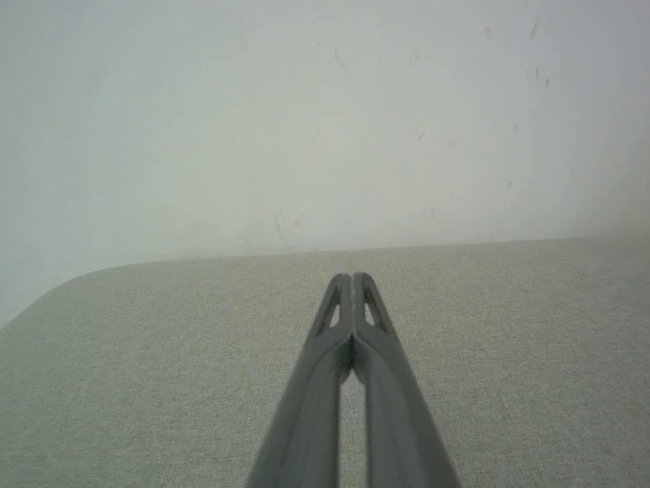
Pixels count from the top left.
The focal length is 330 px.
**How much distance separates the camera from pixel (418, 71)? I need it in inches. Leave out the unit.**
17.5

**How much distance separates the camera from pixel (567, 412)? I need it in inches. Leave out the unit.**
8.0

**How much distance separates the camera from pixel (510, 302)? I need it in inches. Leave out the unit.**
11.9

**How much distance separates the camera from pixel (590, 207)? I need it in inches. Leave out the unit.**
20.9

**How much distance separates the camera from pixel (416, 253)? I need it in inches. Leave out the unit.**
16.4

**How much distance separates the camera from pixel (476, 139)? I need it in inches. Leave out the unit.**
19.2

